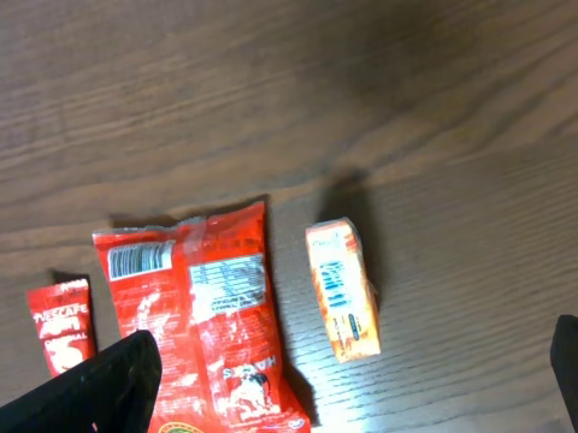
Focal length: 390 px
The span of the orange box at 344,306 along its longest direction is 3 in.
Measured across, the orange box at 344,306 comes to 1 in.
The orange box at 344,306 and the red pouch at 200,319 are 4 in apart.
